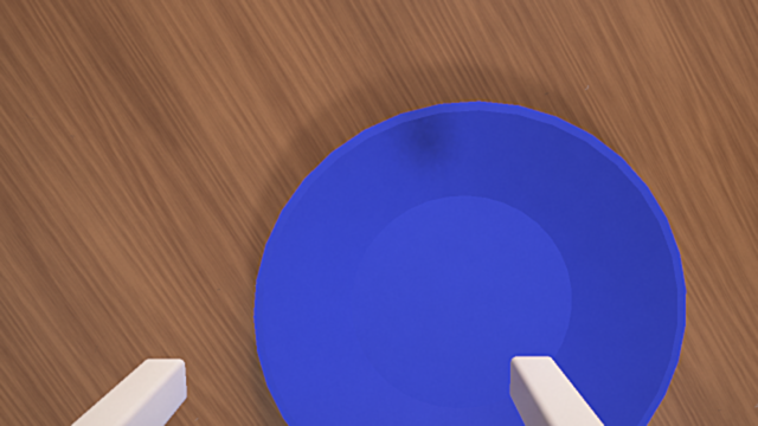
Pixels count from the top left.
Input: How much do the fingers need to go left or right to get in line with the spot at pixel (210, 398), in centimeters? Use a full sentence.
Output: Measured left/right from the fingertips, the spot at pixel (210, 398) sits 6 cm to the left.
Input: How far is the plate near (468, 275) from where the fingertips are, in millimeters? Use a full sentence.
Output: The separation between the fingertips and the plate near (468, 275) measures 92 mm.
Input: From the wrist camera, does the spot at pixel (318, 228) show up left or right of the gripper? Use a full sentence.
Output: From the hand's current position, the spot at pixel (318, 228) is to the left.
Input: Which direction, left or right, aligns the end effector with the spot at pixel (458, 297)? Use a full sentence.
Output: For alignment with the spot at pixel (458, 297), the direction of travel is right.
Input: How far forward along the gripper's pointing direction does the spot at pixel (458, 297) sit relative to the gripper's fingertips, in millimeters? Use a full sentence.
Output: In the pointing direction, the distance still to close between the jaws and the spot at pixel (458, 297) is 82 mm.
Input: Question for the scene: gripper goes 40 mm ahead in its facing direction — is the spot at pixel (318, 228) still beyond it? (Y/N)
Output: Y
